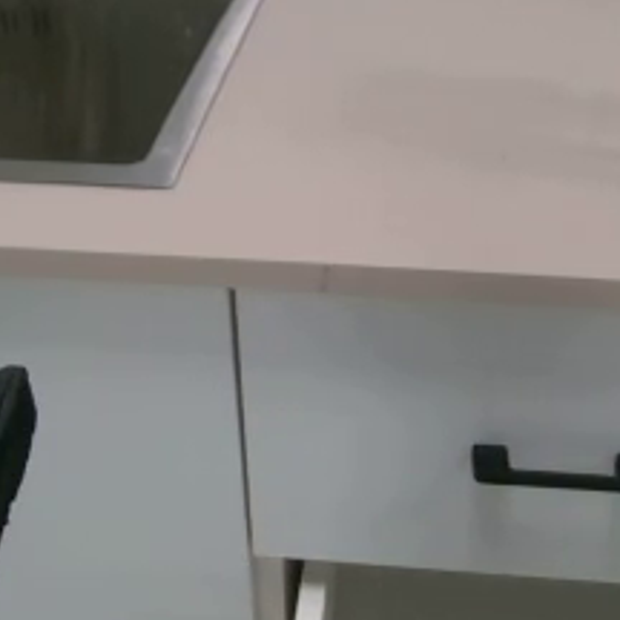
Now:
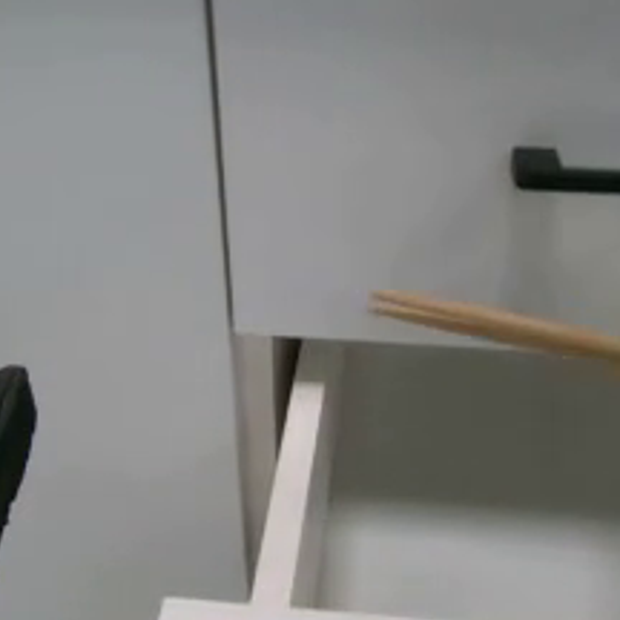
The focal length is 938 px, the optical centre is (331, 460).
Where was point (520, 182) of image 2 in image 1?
[479, 476]
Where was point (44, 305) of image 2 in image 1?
[100, 534]
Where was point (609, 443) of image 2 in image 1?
[568, 596]
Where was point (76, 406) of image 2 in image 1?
[122, 601]
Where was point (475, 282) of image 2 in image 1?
[446, 530]
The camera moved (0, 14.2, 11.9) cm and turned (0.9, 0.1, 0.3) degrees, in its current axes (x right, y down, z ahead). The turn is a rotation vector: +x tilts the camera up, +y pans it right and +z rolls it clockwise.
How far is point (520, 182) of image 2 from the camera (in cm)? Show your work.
Match in image 1: (479, 476)
Lens distortion: small
Without the rotation = (479, 476) rotated by (-0.9, -0.1, -0.3) degrees = (477, 490)
Shift in y = 490 - 182 = 308 px
Pixels from centre = 490 - 460 = 30 px
Depth = (focal length · move down - pixels from centre · move ahead) / shift = (938 · 14.2 - 30 · 11.9) / 308 = (13319.6 - 357) / 308 = 12962.6 / 308 = 42.1 cm
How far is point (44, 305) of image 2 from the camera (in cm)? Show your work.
Match in image 1: (100, 534)
Lens distortion: small
Without the rotation = (100, 534) rotated by (-0.9, -0.1, -0.3) degrees = (98, 550)
Shift in y = 550 - 305 = 245 px
Pixels from centre = 550 - 460 = 90 px
Depth = (focal length · move down - pixels from centre · move ahead) / shift = (938 · 14.2 - 90 · 11.9) / 245 = (13319.6 - 1071) / 245 = 12248.6 / 245 = 50.0 cm
